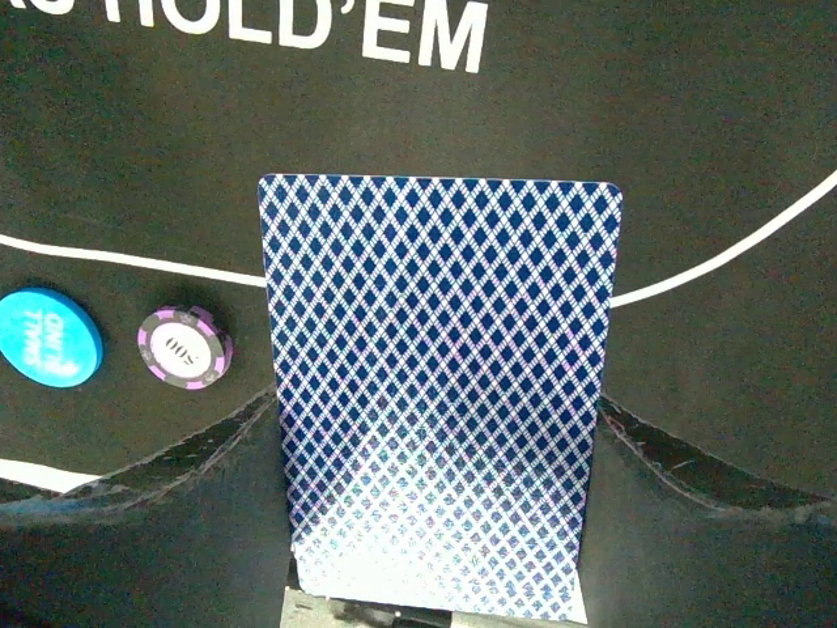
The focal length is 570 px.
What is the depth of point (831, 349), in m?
0.227
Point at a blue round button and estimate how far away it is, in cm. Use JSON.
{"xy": [46, 332], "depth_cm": 25.8}
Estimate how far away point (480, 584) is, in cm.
12.3
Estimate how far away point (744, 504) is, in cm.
6.4
